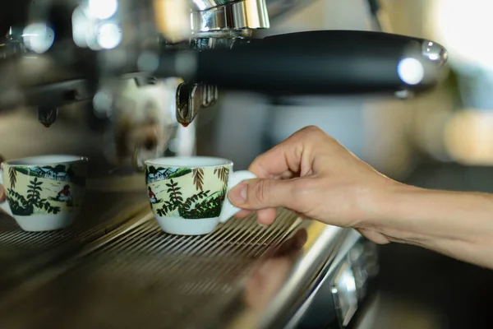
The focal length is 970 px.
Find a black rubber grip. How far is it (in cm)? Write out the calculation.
Pixel: (314, 62)
Edges: (186, 75), (435, 62)
Apparent size = sqrt((435 - 186)^2 + (75 - 62)^2) = 249 px
Actual size: about 14.5 cm
Depth = focal length * actual size / apparent size = 970 * 14.5 / 249 = 56.5 cm
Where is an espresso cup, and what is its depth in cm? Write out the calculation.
Pixel: (191, 192)
Edges: (148, 195), (255, 177)
Apparent size = sqrt((255 - 148)^2 + (195 - 177)^2) = 109 px
Actual size: about 6.9 cm
Depth = focal length * actual size / apparent size = 970 * 6.9 / 109 = 61.4 cm
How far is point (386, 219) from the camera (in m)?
0.594
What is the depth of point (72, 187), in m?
0.606
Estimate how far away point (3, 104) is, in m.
0.555
